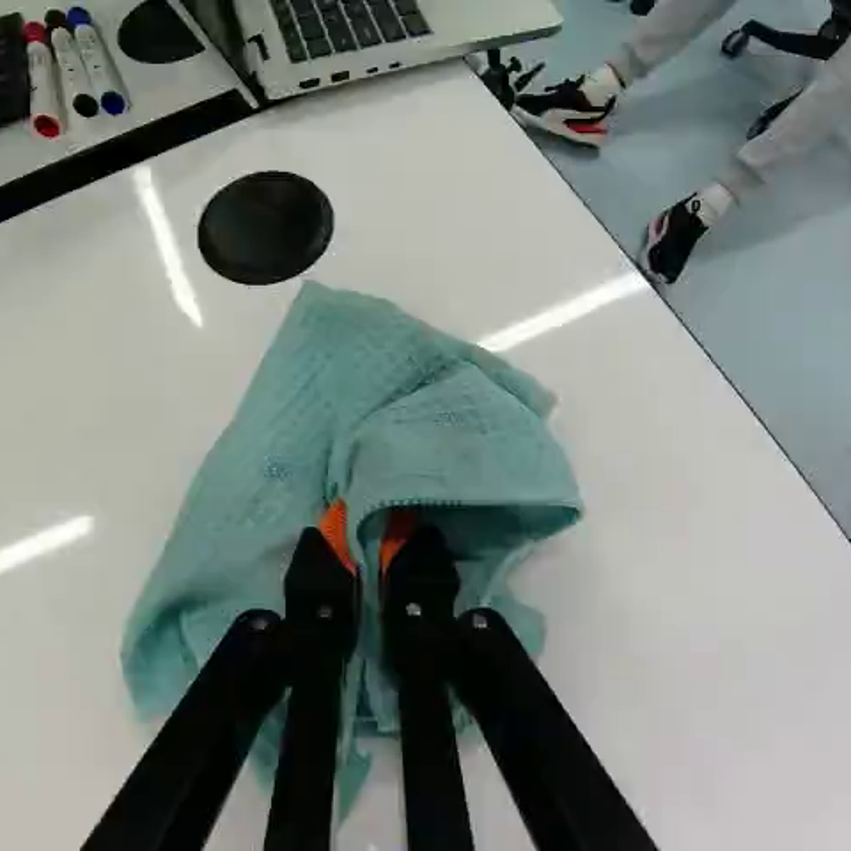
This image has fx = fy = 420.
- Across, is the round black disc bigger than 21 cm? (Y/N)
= N
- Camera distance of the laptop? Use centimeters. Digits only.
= 30.1
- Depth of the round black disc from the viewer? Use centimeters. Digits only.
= 27.7
